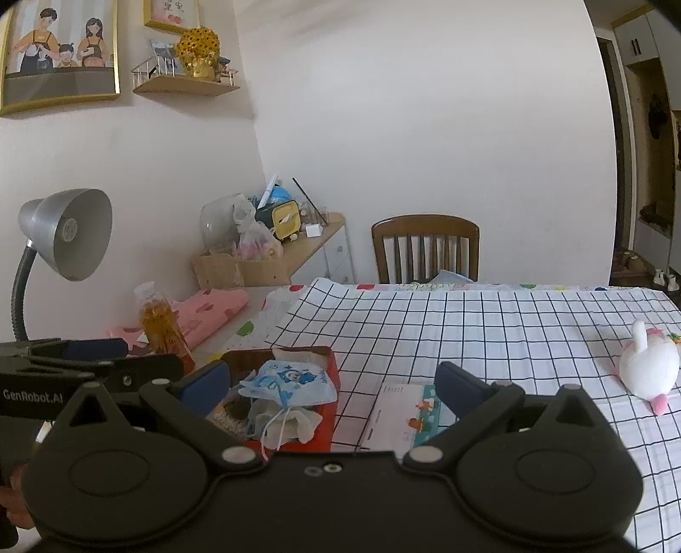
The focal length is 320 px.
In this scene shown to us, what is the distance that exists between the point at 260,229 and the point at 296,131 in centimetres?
59.9

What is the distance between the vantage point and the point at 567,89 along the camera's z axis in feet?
2.714

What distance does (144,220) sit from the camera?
2.552 feet

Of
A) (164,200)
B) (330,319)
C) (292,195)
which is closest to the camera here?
(330,319)

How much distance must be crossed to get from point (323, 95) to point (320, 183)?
40.1 centimetres

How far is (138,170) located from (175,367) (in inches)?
33.61

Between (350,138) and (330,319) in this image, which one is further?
(350,138)

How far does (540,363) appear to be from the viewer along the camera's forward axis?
0.407m

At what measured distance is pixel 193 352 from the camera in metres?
0.619

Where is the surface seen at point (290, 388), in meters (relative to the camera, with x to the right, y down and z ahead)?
(-0.051, 0.111, 0.345)

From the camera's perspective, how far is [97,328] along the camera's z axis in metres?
0.629

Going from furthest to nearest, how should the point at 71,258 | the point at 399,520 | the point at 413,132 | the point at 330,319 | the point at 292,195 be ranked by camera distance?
the point at 292,195, the point at 413,132, the point at 330,319, the point at 71,258, the point at 399,520

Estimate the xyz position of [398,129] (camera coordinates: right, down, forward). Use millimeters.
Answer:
(255, -654, 1150)

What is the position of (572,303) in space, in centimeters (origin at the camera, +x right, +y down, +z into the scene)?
(48.9, 2.6, 52.2)

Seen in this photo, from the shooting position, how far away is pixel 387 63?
3.388 ft

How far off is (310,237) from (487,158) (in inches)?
30.82

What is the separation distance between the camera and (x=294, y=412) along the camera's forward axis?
0.307 m

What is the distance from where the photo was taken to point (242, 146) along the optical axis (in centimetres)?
121.9

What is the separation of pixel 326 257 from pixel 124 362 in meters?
1.046

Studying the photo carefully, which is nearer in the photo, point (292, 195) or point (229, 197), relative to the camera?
point (229, 197)

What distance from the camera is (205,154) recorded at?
1010mm

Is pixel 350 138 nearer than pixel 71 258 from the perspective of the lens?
No

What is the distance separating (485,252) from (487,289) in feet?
2.325
